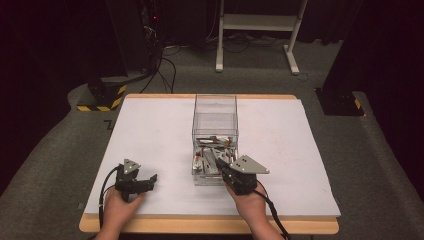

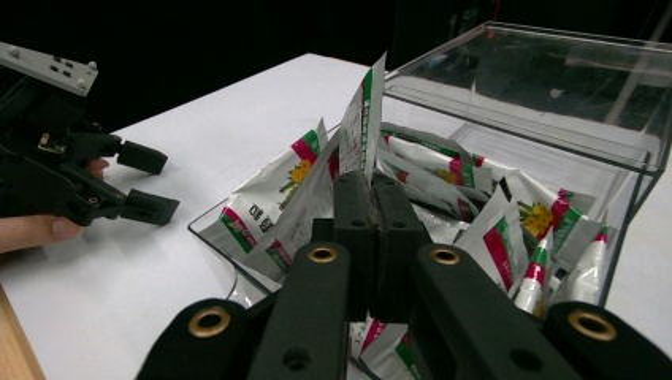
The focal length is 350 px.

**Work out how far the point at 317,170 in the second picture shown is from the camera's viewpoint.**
6.4 in

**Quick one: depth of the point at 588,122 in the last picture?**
12.2 in

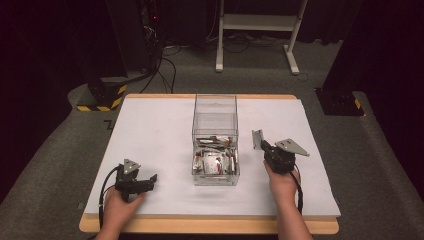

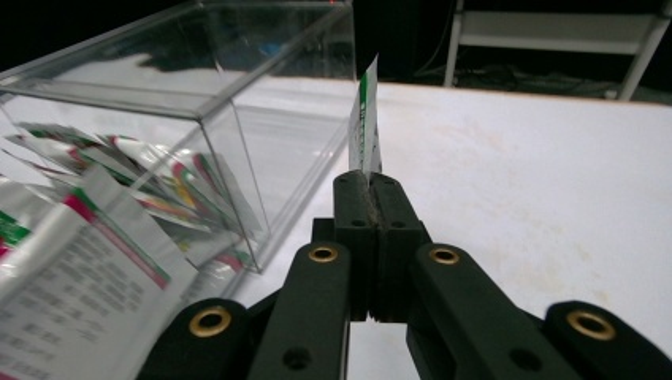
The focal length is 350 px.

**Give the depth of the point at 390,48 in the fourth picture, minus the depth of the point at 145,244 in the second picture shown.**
50.1 in

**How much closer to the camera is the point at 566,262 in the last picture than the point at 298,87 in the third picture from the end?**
11.9 in

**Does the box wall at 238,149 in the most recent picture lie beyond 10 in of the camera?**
no

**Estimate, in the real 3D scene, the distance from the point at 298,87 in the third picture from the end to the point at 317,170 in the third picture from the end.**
14.7 in

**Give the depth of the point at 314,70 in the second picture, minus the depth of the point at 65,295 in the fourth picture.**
17.7 in

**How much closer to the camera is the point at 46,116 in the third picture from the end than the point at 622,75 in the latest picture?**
55.7 in

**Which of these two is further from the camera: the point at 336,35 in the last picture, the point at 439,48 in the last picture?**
the point at 439,48 in the last picture

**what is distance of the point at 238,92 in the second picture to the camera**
19.6 in

